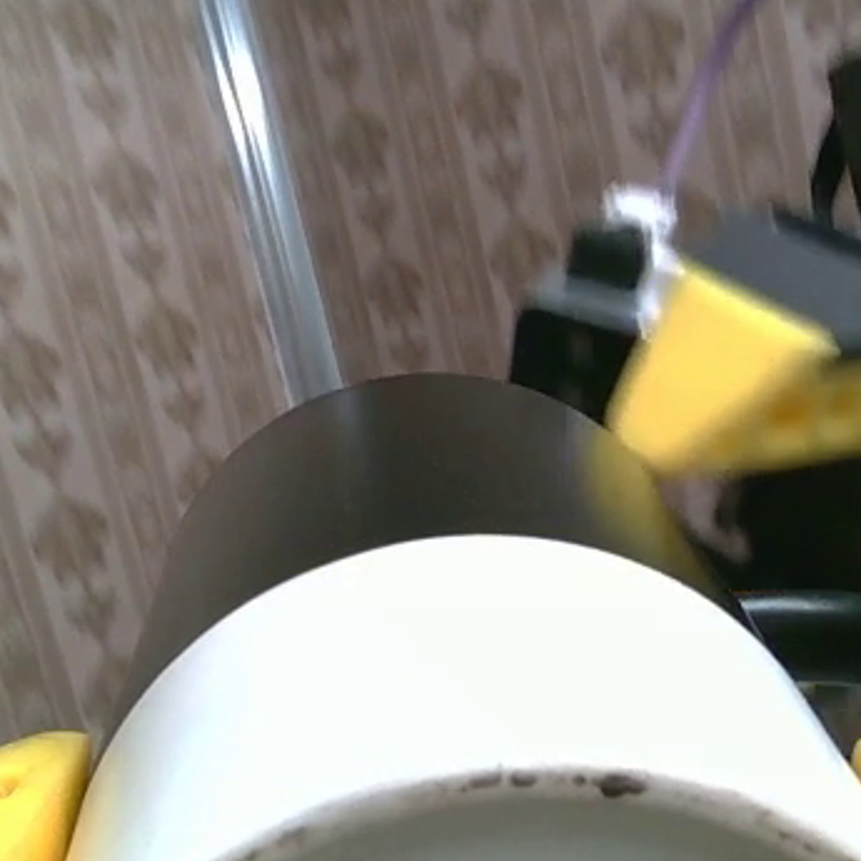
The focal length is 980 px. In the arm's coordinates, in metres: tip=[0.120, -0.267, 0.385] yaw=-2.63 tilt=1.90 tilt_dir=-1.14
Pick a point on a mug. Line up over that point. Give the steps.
Mug: pixel (485, 655)
Going straight down, the gripper lands at: (488, 786)
Error right in the image ≈ 0.004 m
Error up in the image ≈ -0.021 m, ignoring height (the point only appears above the landing spot because of the viewpoint)
Image right, in the arm's axes = (cos(yaw), sin(yaw)) = (cos(-2.63), sin(-2.63)) = (-0.872, -0.490)
Image up, in the arm's axes = (-sin(yaw), cos(yaw)) = (0.490, -0.872)
Move = error right × image right + error up × image up = 0.004 × (-0.872, -0.490) + (-0.021) × (0.490, -0.872) = (-0.014, 0.016) m
Target = tip + move = (0.120, -0.267) + (-0.014, 0.016) = (0.106, -0.251) m
Length of the move = √((-0.014)² + 0.016²) = 0.021 m
Lined up already (within 0.02 m)? 0.021 ≥ 0.02, so no
